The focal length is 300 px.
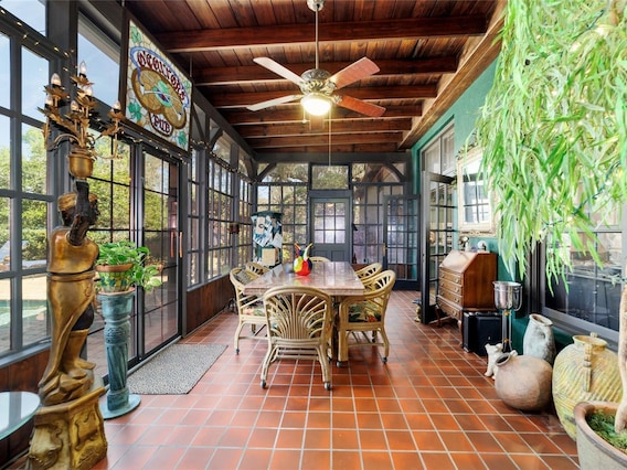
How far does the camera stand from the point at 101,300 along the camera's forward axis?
2.17 metres

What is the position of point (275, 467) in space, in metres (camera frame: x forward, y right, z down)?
(1.64, -0.20, 1.27)

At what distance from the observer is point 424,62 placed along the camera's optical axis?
3574 mm

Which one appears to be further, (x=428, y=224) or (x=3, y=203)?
(x=428, y=224)

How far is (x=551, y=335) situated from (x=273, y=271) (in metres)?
2.79

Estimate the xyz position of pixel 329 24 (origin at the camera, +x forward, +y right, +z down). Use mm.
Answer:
(2903, 164, -2055)

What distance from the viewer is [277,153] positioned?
23.5 feet

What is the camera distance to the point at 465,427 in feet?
6.32

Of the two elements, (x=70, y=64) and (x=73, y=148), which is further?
(x=70, y=64)

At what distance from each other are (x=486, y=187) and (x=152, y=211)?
304 cm

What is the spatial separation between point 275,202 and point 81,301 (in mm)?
5676

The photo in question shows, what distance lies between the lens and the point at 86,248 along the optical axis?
163cm

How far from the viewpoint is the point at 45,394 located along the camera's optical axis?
5.15 feet

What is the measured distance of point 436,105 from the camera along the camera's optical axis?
438cm

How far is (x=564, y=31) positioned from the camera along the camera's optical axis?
0.87 m

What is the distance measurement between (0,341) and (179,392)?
1.17 metres

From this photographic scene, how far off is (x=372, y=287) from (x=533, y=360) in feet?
5.21

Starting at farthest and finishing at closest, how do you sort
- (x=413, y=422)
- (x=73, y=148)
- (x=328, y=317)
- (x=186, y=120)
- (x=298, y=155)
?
(x=298, y=155) > (x=186, y=120) > (x=328, y=317) > (x=413, y=422) > (x=73, y=148)

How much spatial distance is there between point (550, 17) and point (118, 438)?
3.00 metres

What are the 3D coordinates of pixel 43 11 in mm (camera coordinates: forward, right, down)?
(2038, -1757, -1462)

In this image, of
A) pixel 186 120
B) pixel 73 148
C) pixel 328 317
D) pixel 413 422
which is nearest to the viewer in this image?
pixel 73 148

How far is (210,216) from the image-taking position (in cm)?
451
